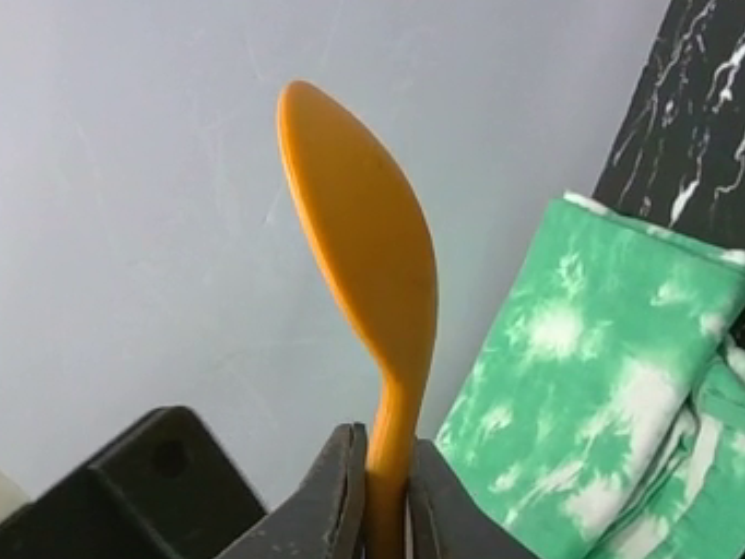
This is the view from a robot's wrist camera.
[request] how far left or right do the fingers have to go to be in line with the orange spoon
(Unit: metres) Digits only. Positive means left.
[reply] 0.003
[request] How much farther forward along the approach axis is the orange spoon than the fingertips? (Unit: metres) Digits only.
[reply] 0.011
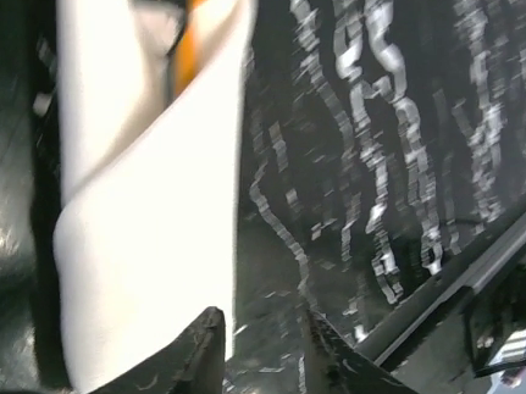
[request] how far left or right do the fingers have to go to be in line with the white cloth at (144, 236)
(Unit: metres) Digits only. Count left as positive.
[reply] 0.046
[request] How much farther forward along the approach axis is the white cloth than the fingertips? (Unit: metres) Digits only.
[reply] 0.040
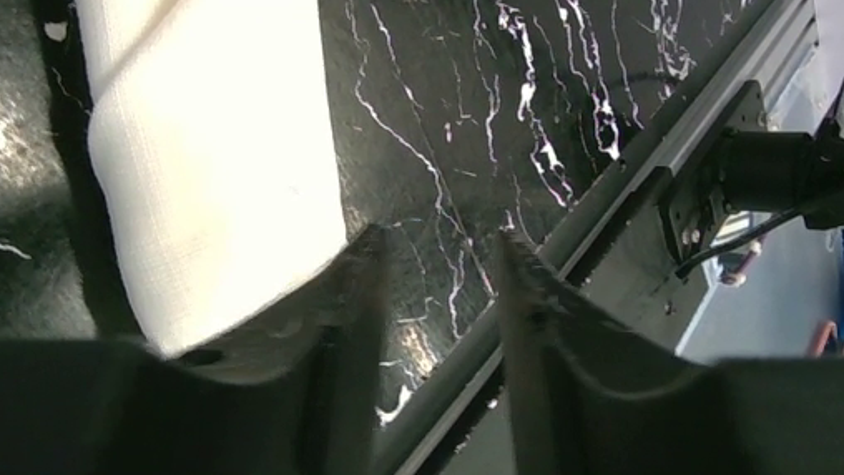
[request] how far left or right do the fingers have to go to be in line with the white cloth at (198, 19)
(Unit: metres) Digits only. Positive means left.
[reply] 0.069
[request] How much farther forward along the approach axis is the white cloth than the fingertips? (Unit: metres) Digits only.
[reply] 0.063
